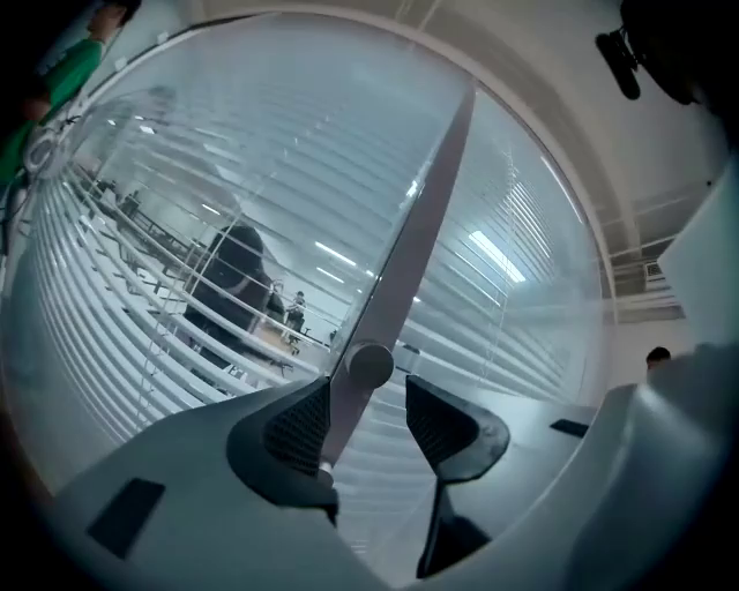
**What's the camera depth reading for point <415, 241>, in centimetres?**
14.3

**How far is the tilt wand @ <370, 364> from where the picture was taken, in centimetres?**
10.0

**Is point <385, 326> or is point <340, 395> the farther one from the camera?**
point <385, 326>

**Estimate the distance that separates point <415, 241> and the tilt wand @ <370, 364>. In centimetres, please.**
10.5

